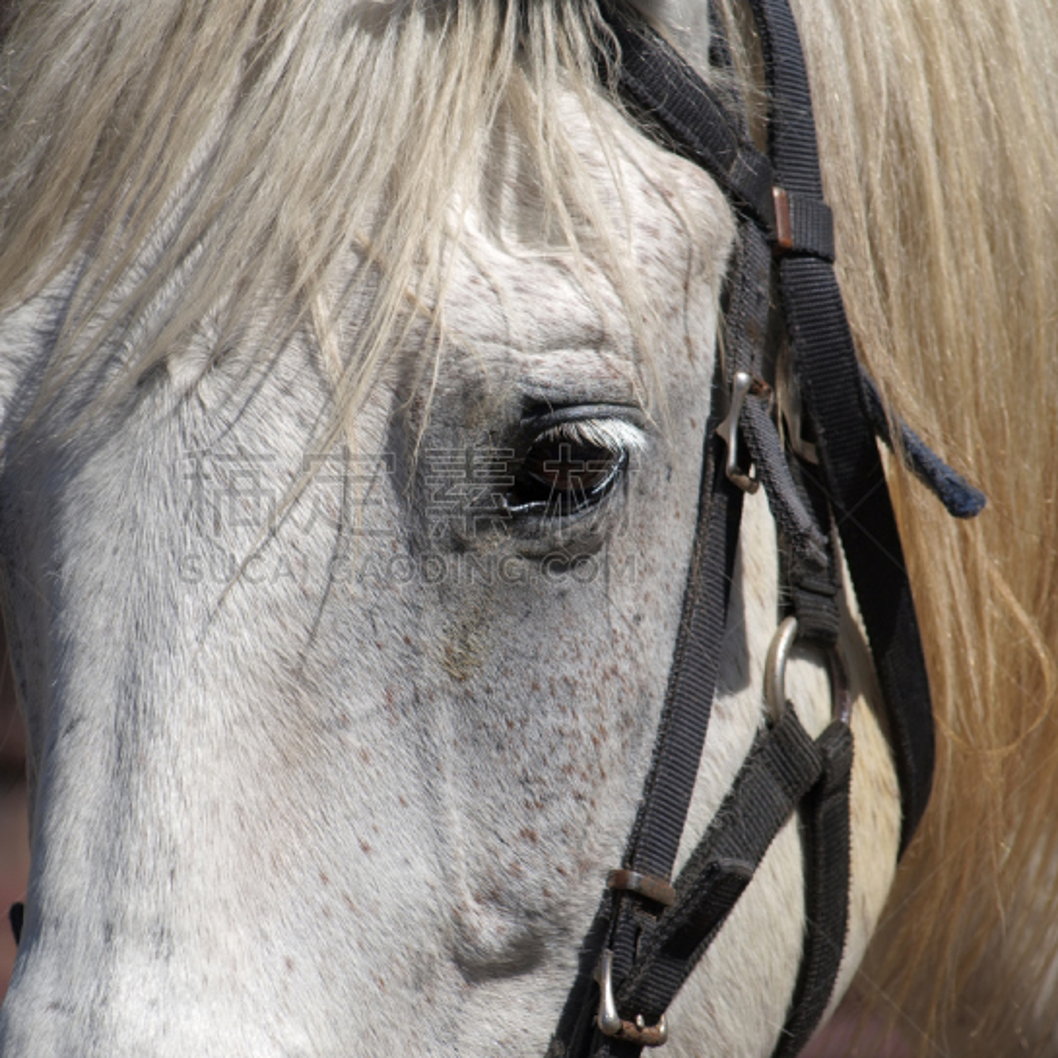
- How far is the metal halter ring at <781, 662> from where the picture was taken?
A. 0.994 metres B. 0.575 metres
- B.
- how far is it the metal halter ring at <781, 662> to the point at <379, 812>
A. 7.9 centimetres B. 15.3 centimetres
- B.
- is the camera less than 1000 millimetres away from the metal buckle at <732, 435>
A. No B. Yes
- B.
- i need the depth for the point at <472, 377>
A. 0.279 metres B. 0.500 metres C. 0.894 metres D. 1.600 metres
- B.
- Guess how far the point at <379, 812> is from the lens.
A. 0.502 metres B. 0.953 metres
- A.
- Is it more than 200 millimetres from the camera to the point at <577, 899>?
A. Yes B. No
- A.
